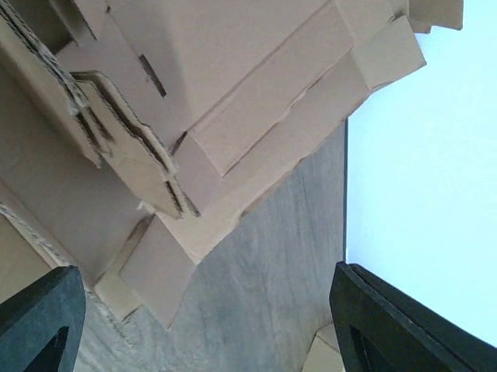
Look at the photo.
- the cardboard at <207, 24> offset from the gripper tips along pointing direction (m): 0.175
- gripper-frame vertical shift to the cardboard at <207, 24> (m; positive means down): -0.050
